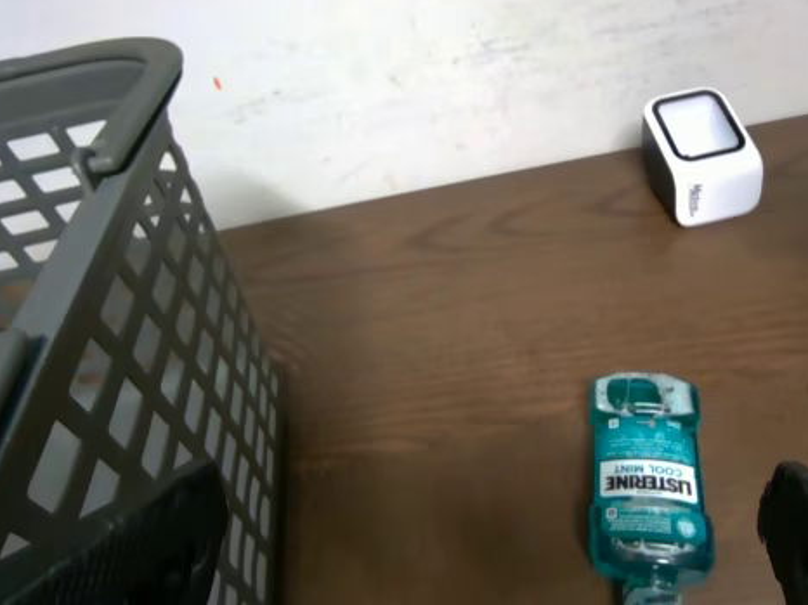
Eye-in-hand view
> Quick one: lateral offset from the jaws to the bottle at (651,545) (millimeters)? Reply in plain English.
My estimate is 92 millimeters right.
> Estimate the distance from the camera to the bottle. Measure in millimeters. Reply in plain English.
316 millimeters or so.
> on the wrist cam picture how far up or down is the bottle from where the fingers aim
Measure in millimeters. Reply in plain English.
Moving 194 millimeters down aligns it.
